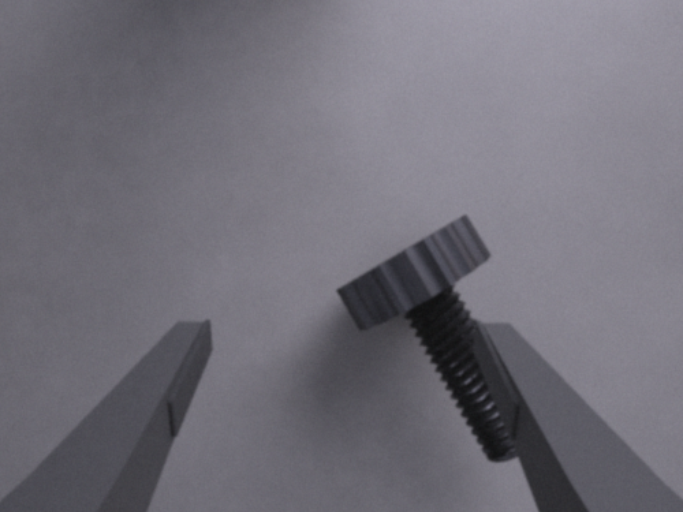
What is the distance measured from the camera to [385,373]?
21.2 cm

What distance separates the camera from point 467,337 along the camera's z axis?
0.606ft

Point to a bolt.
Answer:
(436, 320)

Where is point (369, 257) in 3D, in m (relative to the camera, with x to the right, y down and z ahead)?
(0.010, 0.001, 0.215)

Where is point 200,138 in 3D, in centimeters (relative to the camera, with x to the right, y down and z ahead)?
(-5.2, -4.3, 21.5)

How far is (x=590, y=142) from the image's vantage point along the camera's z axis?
0.720 ft

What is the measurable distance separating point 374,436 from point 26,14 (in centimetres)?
20.1

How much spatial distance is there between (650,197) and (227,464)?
0.18m

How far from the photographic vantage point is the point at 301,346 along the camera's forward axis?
0.696 feet

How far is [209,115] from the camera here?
8.51 inches

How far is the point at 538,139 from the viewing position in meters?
0.22

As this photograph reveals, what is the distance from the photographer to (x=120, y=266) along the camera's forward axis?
212mm

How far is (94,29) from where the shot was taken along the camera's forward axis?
21.7 centimetres
